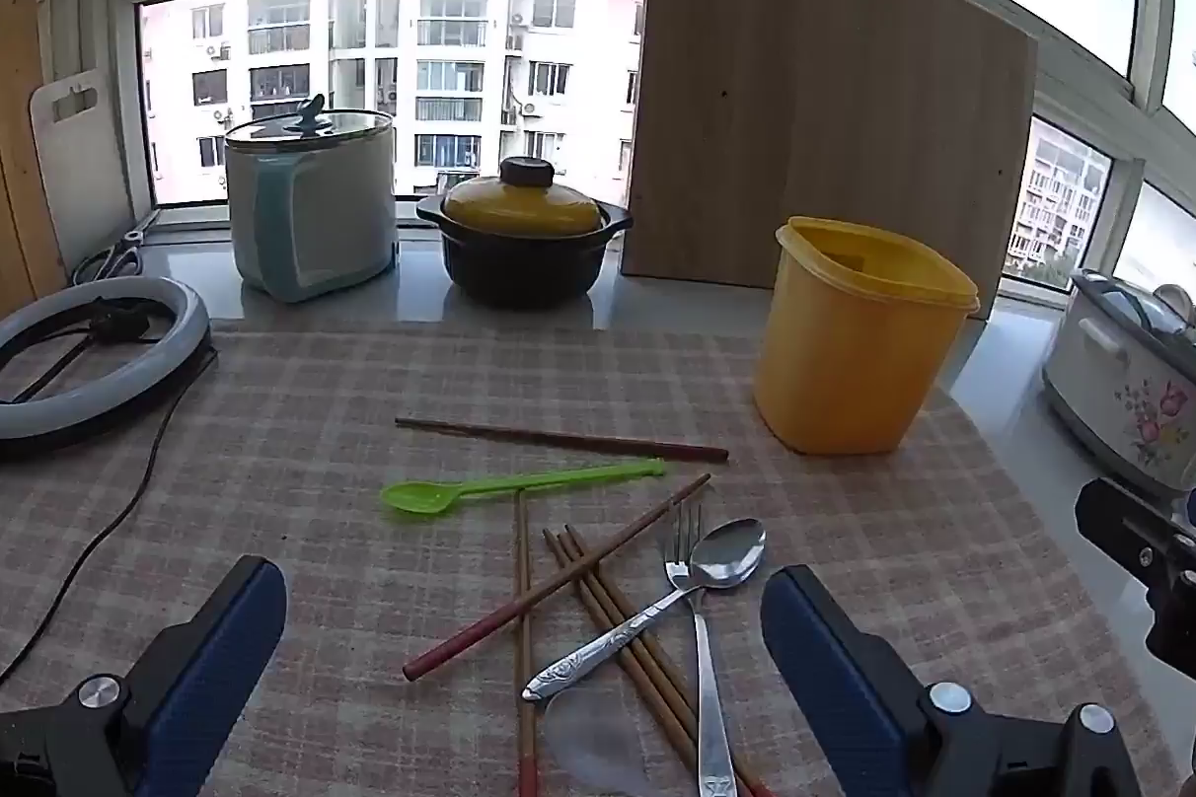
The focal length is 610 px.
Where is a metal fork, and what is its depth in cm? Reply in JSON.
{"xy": [718, 787], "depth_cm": 20.4}
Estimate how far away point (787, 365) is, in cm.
39.0
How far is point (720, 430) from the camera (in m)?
0.419
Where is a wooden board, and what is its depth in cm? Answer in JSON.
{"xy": [806, 80], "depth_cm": 52.7}
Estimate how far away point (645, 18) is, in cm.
50.3
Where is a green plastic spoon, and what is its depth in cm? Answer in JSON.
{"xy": [416, 498], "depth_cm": 33.9}
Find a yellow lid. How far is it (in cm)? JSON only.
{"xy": [521, 204], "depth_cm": 50.8}
